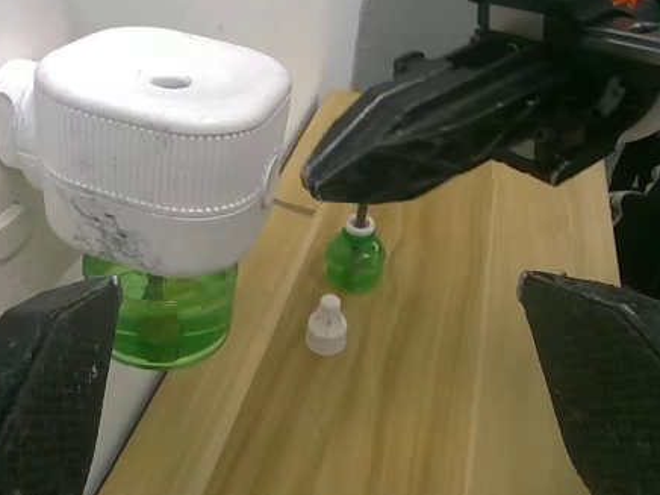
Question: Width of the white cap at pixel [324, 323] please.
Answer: 2.5 cm.

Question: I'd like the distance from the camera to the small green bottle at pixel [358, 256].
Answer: 42.0 cm.

